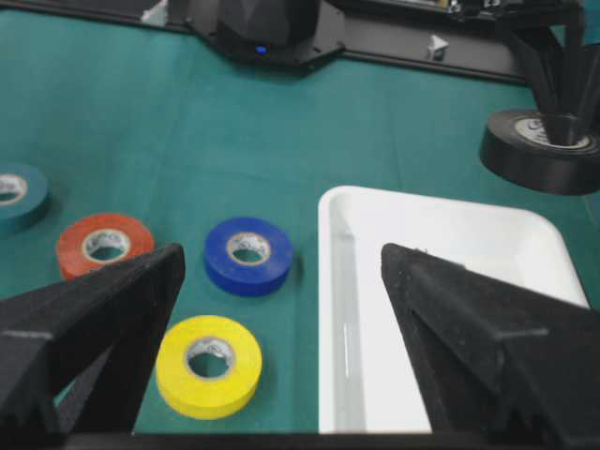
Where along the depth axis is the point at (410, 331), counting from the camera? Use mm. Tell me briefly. About 136 millimeters from the camera.
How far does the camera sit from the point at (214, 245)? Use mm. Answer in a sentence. It's 490 millimeters away.
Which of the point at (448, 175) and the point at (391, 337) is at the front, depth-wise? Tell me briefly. Going with the point at (391, 337).
